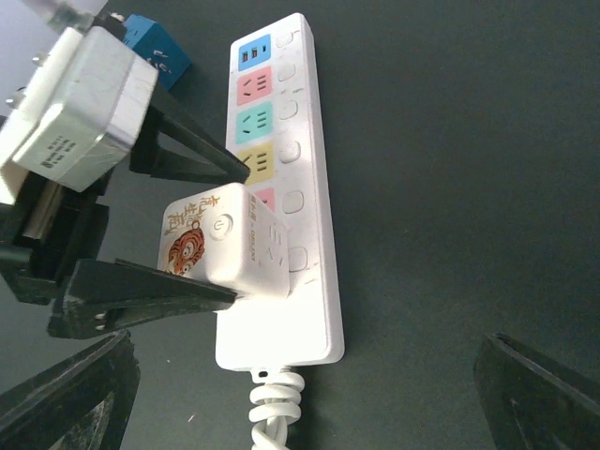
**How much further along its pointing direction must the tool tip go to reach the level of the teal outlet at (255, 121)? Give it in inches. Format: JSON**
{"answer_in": 9.2}

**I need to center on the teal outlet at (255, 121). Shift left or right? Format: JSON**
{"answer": "left"}

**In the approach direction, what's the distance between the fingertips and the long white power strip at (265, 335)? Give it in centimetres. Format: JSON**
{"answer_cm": 9.7}

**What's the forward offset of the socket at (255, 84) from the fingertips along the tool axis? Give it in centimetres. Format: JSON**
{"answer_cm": 26.5}

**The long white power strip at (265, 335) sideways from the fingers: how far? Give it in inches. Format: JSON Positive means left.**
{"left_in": 0.9}

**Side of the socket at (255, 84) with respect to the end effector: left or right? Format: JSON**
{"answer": "left"}

